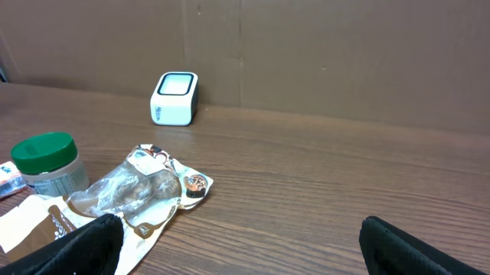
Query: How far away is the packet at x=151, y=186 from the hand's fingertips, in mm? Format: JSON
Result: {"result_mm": 264}
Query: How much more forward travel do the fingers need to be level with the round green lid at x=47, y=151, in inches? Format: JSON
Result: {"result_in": 7.6}
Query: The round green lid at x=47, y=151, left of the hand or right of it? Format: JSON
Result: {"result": "left"}
